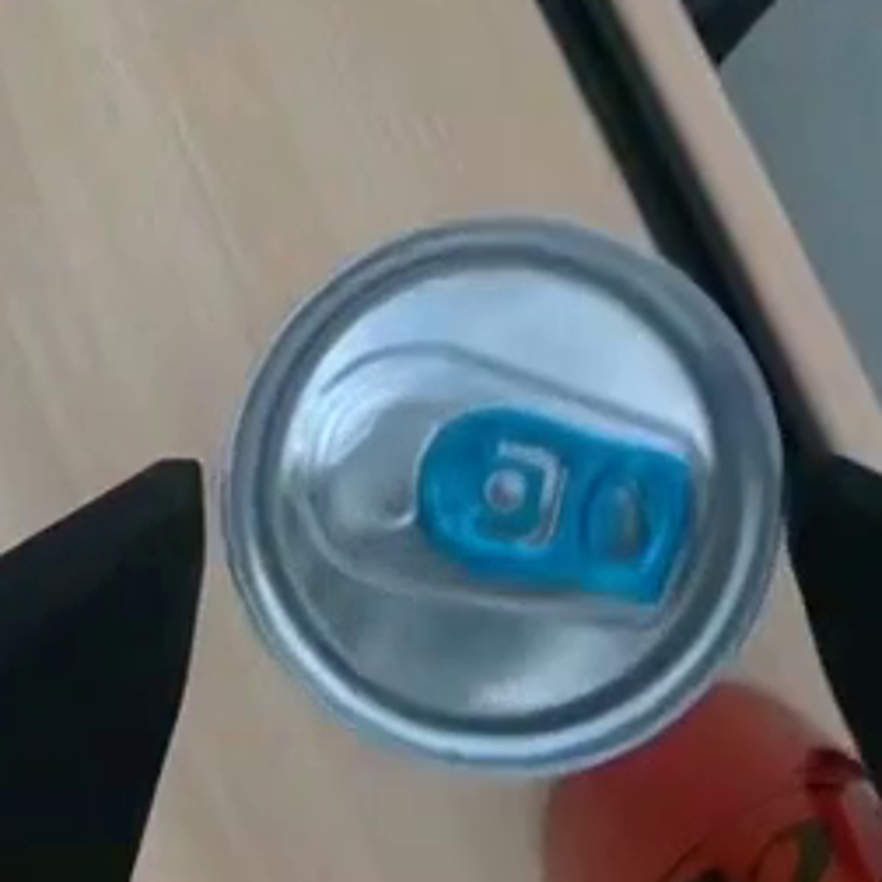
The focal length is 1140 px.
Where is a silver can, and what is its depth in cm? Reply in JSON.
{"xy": [502, 502], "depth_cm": 10.8}
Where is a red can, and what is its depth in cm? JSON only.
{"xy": [712, 834], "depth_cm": 16.7}
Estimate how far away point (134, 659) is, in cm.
8.3
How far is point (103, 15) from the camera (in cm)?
24.3
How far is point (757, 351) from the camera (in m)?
0.26
